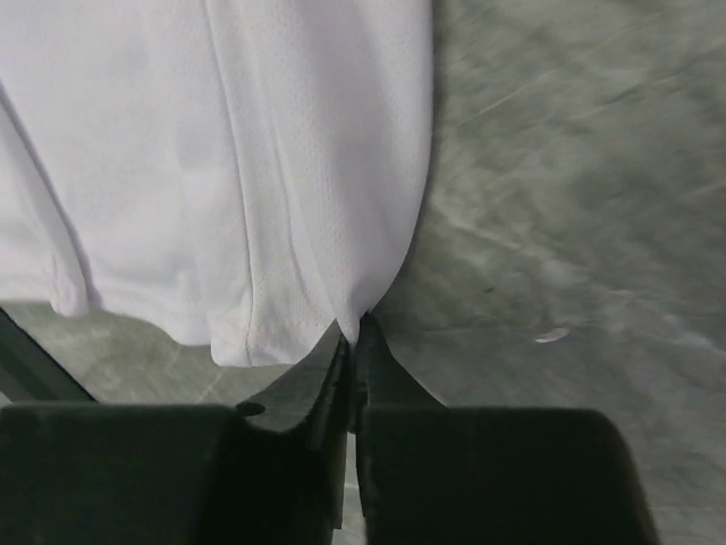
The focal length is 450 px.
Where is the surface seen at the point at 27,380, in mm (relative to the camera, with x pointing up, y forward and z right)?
(-80, 318, -248)

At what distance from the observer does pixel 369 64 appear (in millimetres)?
107

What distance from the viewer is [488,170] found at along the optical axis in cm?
10.8

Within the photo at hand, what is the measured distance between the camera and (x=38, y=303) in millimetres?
258

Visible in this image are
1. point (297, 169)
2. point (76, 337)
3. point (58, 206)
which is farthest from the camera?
point (76, 337)

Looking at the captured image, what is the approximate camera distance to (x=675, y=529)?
138 mm

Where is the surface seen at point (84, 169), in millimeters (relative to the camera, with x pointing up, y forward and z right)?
(40, 175, -114)

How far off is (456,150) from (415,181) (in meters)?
0.013

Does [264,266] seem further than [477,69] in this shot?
Yes

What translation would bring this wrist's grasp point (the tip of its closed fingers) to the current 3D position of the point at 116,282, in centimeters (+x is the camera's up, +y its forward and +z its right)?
(1.3, 5.1, -11.0)

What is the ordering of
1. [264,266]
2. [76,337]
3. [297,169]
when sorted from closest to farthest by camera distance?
1. [297,169]
2. [264,266]
3. [76,337]

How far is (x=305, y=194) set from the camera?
0.123m

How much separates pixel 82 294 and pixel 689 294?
24.0 cm

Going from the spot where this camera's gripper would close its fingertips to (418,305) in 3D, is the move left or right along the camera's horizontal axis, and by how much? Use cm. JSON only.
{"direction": "right", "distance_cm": 2.0}

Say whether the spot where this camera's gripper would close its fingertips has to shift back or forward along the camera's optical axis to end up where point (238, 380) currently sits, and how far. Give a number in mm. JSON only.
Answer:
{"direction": "forward", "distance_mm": 54}

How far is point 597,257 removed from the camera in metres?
0.107

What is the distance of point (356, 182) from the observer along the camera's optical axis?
0.391ft

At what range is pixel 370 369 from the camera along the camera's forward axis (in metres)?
0.096

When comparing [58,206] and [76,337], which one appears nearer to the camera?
[58,206]

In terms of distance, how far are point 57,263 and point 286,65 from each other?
16.3 cm

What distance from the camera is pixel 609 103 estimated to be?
0.091 meters

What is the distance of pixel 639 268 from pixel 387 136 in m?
0.068

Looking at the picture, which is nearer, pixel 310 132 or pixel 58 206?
pixel 310 132

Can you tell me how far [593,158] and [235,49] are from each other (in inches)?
3.75

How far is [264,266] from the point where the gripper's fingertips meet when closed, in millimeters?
36

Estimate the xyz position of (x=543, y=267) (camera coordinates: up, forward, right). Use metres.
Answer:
(0.001, 0.114, 0.044)
